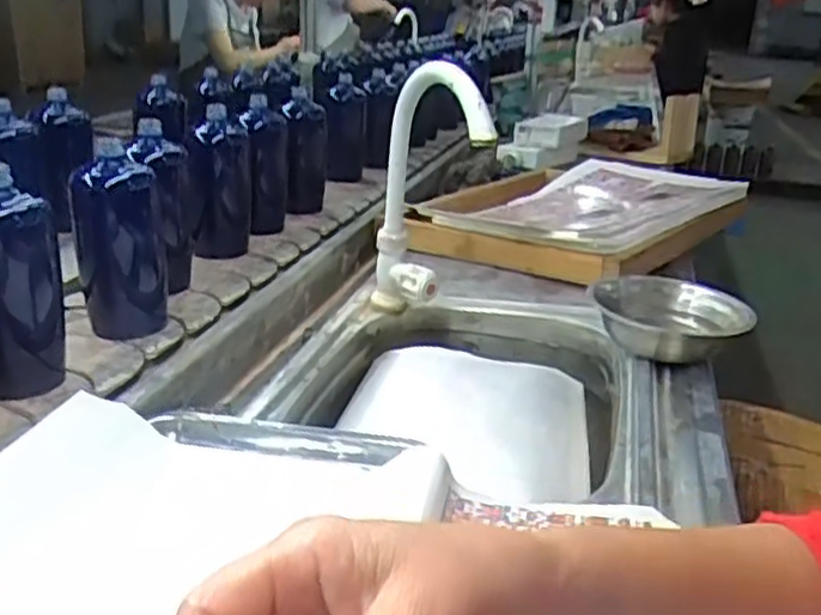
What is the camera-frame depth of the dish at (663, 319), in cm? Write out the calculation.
Edges: (592, 296), (757, 321)
True span parallel to the image plane ≈ 17.7 cm
Span in pixels = √((757 - 592)² + (321 - 296)²) = 167 px
Focal length ≈ 830 px
Depth = focal length · true span / span in pixels = 830 · 17.7 / 167 = 88.0 cm
